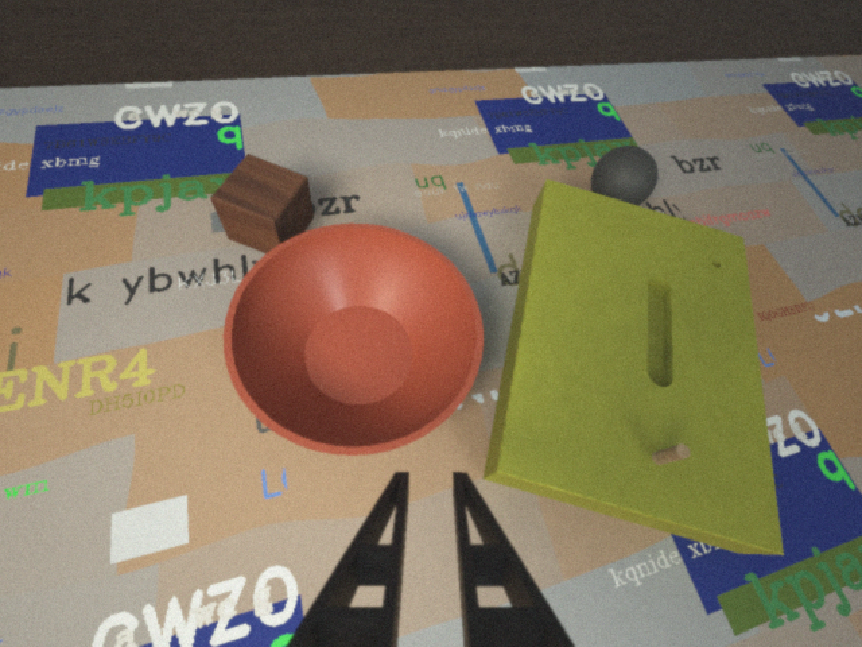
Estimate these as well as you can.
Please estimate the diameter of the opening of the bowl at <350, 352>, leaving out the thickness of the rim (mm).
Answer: 106
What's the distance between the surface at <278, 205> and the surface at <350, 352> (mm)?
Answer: 81
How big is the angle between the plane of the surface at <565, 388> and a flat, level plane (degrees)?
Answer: 0
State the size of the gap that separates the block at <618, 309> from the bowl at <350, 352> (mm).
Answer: 20
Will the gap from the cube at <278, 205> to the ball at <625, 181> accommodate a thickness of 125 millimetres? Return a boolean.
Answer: true
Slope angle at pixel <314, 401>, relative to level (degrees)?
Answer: 45
